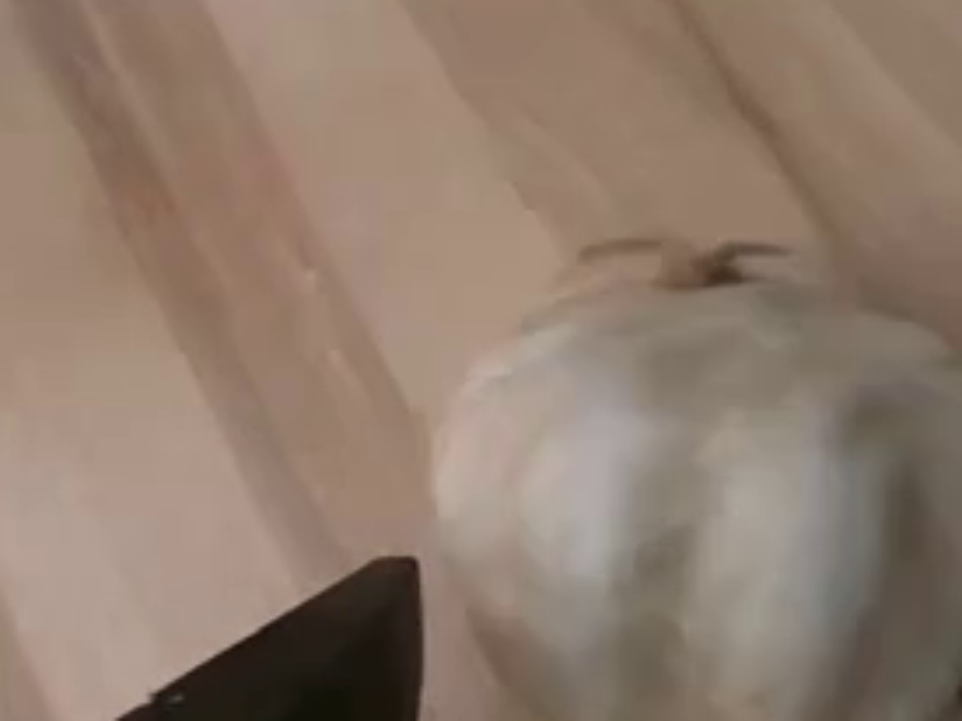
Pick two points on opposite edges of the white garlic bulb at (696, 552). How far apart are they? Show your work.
True size ≈ 4.3 cm
Edges: (547, 715), (907, 324)
Size in the image = √((907 − 547)² + (715 − 324)²) = 531 px
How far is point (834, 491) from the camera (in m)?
0.08
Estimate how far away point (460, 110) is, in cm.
13.6
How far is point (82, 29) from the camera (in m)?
0.15
